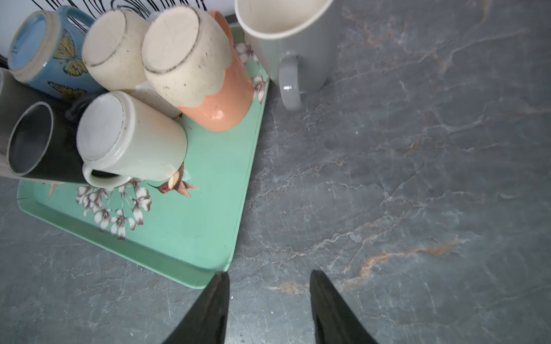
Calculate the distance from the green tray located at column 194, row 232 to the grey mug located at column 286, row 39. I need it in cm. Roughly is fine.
About 22 cm
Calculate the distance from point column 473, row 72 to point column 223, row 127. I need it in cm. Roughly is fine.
About 26 cm
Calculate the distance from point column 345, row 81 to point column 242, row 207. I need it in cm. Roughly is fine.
About 17 cm
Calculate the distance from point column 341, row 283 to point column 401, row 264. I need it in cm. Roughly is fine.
About 6 cm
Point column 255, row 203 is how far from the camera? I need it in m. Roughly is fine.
About 0.22 m
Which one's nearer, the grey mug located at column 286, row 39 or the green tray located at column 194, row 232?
The grey mug
